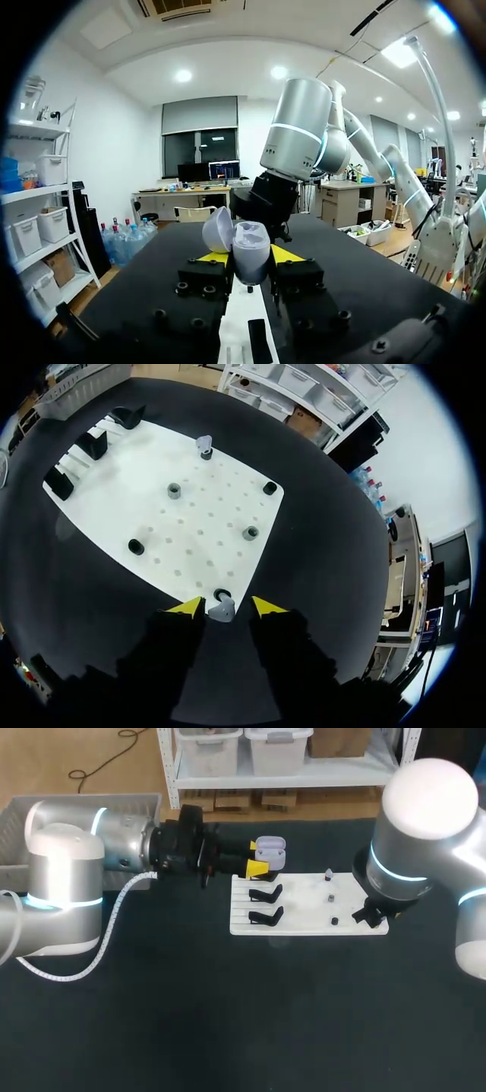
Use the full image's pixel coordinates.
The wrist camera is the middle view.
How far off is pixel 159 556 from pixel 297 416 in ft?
5.473

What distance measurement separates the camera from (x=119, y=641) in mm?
97

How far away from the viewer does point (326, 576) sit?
0.179m

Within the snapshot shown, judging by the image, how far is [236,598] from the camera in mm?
135

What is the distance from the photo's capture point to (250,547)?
150 millimetres

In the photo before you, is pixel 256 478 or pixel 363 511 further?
pixel 363 511

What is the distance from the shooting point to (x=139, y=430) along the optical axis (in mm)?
145

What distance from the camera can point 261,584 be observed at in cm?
15.0

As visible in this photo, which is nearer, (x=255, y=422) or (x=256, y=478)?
(x=256, y=478)

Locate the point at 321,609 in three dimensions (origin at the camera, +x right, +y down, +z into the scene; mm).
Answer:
(109, 85, 165)

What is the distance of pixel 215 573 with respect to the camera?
0.134 meters

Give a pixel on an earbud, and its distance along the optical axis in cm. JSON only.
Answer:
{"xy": [223, 611], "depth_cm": 10.1}

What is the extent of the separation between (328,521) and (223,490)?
0.160 m

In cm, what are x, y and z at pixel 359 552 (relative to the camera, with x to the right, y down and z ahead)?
(22.2, 2.0, 21.8)

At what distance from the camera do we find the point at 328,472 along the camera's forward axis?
0.799 ft

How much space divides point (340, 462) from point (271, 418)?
1.518 metres

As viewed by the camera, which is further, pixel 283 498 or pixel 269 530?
pixel 283 498

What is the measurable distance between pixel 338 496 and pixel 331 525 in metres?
0.077
